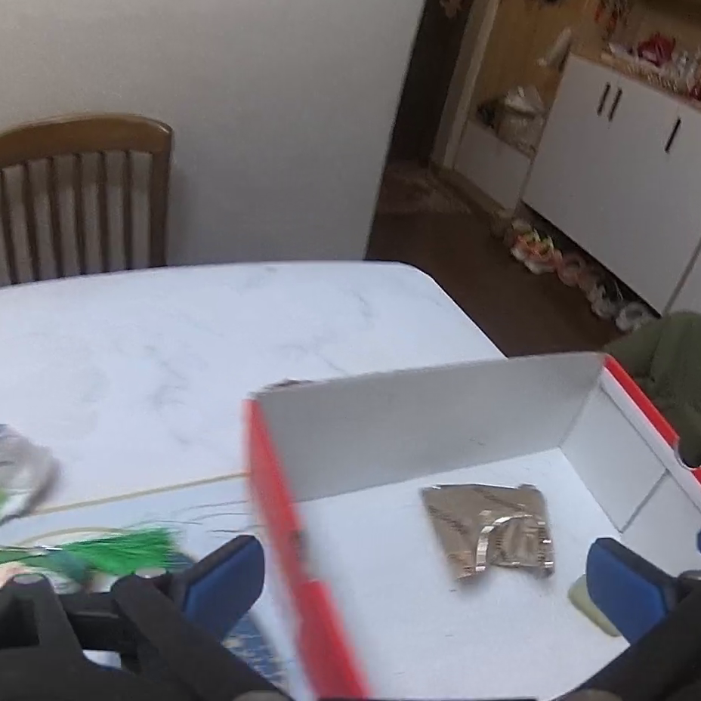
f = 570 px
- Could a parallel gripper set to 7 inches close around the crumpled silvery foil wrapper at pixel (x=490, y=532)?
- yep
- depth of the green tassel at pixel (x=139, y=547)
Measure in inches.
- 12.8 inches
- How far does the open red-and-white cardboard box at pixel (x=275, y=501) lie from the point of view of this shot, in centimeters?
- 27.7 centimeters
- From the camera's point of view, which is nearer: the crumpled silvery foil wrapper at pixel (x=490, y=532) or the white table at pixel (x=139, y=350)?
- the crumpled silvery foil wrapper
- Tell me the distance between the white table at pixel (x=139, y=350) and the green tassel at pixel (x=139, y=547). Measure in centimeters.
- 20.9 centimeters
